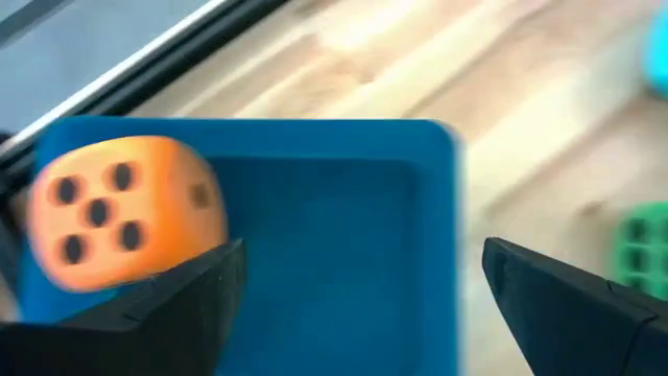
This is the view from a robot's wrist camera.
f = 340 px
Suppose a coordinate system puts the green die seen at x=639, y=249 at a higher x than the orange-red die seen at x=126, y=210. Toward which image side, right or left, does x increase? Return JSON.
Answer: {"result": "right"}
A curtain drawn sideways across the camera's view hides the orange-red die seen at x=126, y=210 sooner than the green die seen at x=639, y=249. Was it drawn from the left or right? Return JSON.
Answer: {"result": "left"}
